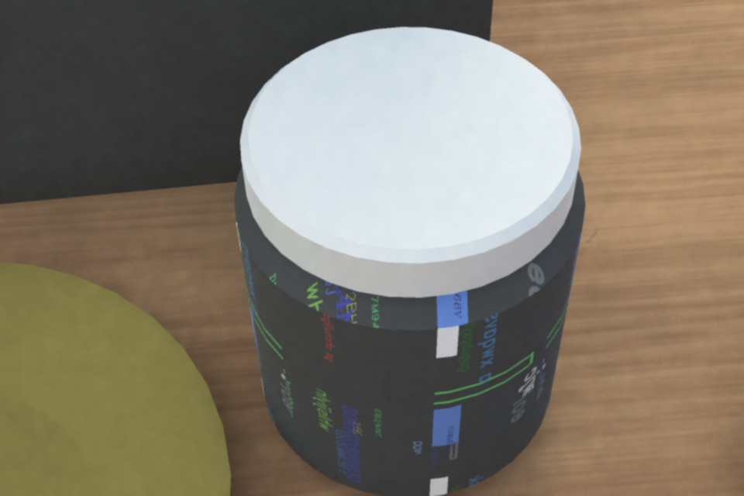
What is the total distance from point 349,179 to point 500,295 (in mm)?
41

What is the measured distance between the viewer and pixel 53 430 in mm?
304

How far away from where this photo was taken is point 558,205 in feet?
0.76

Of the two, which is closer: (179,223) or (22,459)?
(22,459)

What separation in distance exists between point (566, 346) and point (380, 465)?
0.258 ft

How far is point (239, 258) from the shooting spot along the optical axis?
349mm

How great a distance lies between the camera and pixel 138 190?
36.9 centimetres

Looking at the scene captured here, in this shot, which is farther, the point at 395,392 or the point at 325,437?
the point at 325,437

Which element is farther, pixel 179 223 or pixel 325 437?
pixel 179 223

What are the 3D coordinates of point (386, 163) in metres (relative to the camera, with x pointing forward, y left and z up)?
(0.236, -0.003, 0.018)

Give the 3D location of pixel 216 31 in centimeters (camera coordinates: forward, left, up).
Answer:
(32.4, 4.6, 6.4)

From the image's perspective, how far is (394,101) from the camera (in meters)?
0.25

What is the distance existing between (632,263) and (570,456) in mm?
74

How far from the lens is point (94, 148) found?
1.158 ft

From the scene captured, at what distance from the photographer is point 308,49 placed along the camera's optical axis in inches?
13.12

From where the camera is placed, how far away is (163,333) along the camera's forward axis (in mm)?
308

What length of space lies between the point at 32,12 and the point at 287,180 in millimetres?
123
